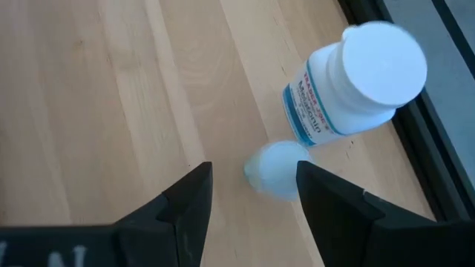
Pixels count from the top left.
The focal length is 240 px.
[INFO] side shift to align with the white cap at pixel 381,64 (cm): 5.0 right
[INFO] side offset from the gripper to the white bottle at pixel 360,77 (cm): 4.1 right
[INFO] the white bottle at pixel 360,77 approach-axis distance ahead of gripper (cm): 0.6
[INFO] remaining stroke from the jaw tips to the white cap at pixel 381,64 (cm): 0.9
